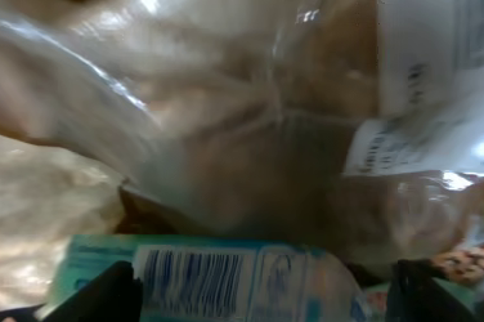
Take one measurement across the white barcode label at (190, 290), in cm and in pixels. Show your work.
Actual span ~ 1.4 cm
Edges: (188, 318), (195, 249)
Span in pixels = sqrt((195 - 188)**2 + (318 - 249)**2) = 69 px
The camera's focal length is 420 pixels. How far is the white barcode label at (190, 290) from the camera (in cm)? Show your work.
Depth = focal length * actual span / span in pixels = 420 * 1.4 / 69 = 8.5 cm
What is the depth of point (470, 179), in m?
0.090
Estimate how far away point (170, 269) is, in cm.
9.1
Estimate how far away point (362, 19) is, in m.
0.066
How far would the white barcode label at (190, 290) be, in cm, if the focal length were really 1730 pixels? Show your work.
Depth = focal length * actual span / span in pixels = 1730 * 1.4 / 69 = 35.1 cm
